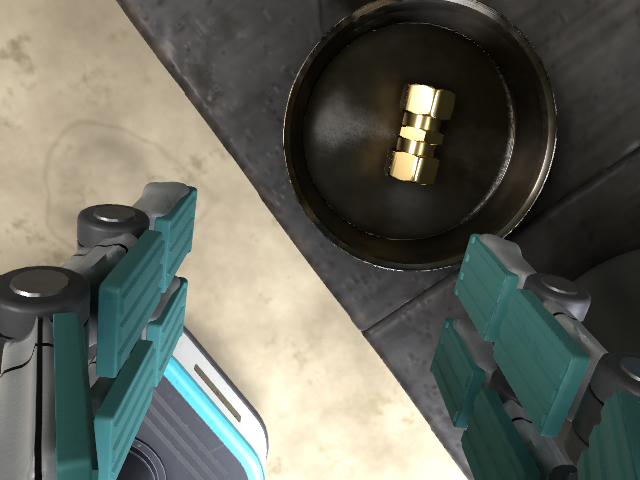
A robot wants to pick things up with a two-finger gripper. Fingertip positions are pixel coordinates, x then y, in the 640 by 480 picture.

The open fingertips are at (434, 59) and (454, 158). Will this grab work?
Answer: Yes

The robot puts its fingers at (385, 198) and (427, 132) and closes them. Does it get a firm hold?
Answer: No

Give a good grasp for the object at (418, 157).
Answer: [[373, 125], [456, 142]]

